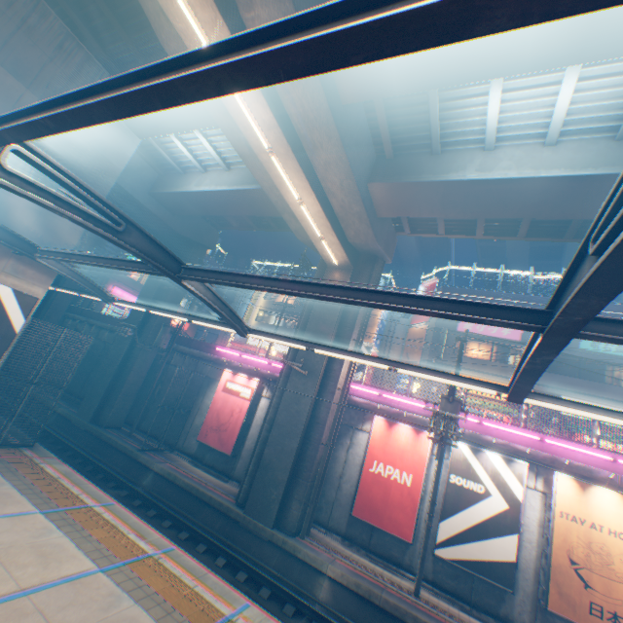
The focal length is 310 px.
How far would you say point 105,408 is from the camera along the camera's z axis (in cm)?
1981

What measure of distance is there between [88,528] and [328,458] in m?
9.06

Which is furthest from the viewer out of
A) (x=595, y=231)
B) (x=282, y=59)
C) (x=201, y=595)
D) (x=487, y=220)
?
(x=487, y=220)

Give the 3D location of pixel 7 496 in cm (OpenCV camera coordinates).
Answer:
(-864, 526, 884)

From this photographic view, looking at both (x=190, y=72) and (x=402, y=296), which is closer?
(x=190, y=72)

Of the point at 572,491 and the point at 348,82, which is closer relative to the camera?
the point at 348,82

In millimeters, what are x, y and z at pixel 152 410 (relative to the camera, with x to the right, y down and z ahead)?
(-10897, 6765, 21328)

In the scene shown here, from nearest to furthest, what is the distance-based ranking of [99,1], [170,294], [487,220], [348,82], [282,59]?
1. [282,59]
2. [348,82]
3. [99,1]
4. [487,220]
5. [170,294]

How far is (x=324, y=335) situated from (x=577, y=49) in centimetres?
1227

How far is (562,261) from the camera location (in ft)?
116

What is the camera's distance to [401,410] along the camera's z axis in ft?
49.7

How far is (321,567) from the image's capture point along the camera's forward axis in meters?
11.6

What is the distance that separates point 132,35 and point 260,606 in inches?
745

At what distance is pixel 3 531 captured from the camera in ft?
24.3

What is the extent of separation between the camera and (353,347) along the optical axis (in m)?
15.6

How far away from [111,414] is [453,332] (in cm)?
2597

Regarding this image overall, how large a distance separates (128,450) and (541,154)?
22974mm

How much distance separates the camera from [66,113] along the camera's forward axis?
9.98 ft

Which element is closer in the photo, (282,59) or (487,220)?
(282,59)

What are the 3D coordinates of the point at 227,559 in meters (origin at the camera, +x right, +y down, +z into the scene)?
(-3.17, 9.31, 11.71)

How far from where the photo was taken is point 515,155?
10.5 m

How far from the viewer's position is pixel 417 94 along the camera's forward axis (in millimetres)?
10281

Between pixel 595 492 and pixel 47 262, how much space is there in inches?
830
